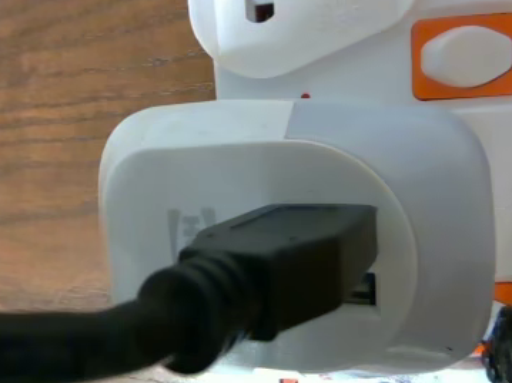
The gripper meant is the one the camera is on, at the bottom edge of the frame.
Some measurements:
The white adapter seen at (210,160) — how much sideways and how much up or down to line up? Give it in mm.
4 millimeters left; 46 millimeters up.
